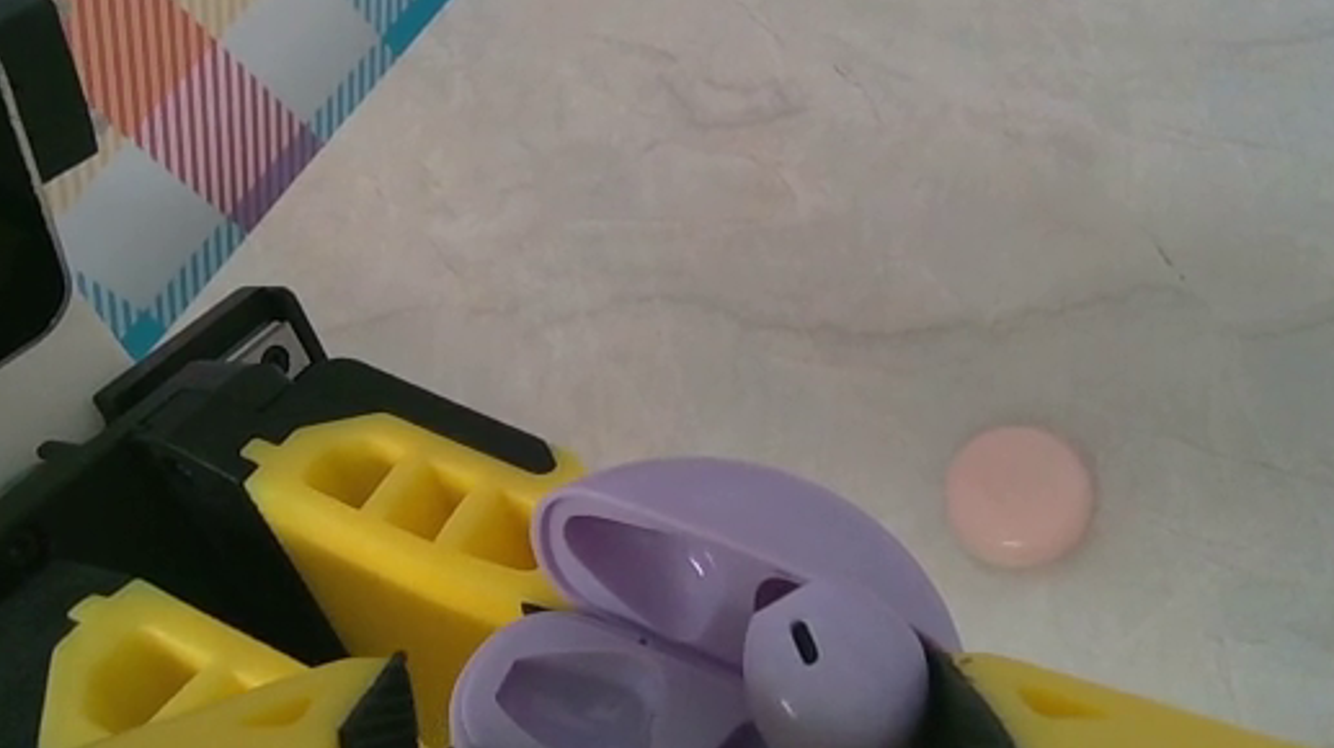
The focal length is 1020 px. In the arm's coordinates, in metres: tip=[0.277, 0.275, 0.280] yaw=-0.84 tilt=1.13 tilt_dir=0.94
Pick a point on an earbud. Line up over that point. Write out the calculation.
Earbud: at (834, 669)
Spot straight below the gripper: (684, 720)
Gap right in the image ≈ 0.018 m
Gap up in the image ≈ 0.000 m
Image right, in the arm's axes = (cos(yaw), sin(yaw)) = (cos(-0.84), sin(-0.84)) = (0.667, -0.745)
Image up, in the arm's axes = (-sin(yaw), cos(yaw)) = (0.745, 0.667)
Move = gap right × image right + gap up × image up = 0.018 × (0.667, -0.745) + 0.000 × (0.745, 0.667) = (0.012, -0.013) m
Target = tip + move = (0.277, 0.275) + (0.012, -0.013) = (0.289, 0.262) m
Length of the move = √(0.012² + (-0.013)²) = 0.018 m
Lined up to begin with (within 0.02 m)? 0.018 < 0.02, so yes
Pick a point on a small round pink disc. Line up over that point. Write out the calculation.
Small round pink disc: at (1017, 488)
Spot straight below the gripper: (684, 720)
Gap right in the image ≈ 0.023 m
Gap up in the image ≈ 0.129 m
Image right, in the arm's axes = (cos(yaw), sin(yaw)) = (cos(-0.84), sin(-0.84)) = (0.667, -0.745)
Image up, in the arm's axes = (-sin(yaw), cos(yaw)) = (0.745, 0.667)
Move = gap right × image right + gap up × image up = 0.023 × (0.667, -0.745) + 0.129 × (0.745, 0.667) = (0.111, 0.069) m
Target = tip + move = (0.277, 0.275) + (0.111, 0.069) = (0.388, 0.344) m
Length of the move = √(0.111² + 0.069²) = 0.131 m
Lined up to begin with (within 0.02 m)? 0.131 ≥ 0.02, so no
